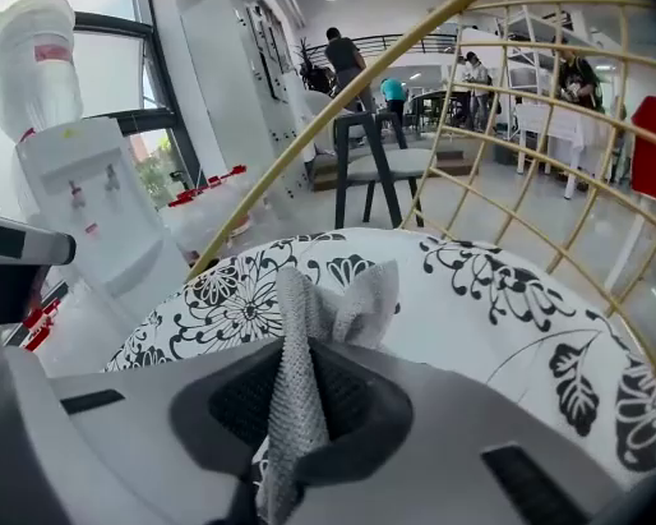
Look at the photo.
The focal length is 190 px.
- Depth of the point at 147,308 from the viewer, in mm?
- 395 mm.
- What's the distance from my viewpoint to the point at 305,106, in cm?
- 61.2 cm.
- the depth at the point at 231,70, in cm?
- 80.6 cm.
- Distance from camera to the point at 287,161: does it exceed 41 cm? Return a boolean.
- False
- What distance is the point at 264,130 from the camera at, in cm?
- 107.6 cm.
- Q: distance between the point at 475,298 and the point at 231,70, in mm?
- 1608 mm.
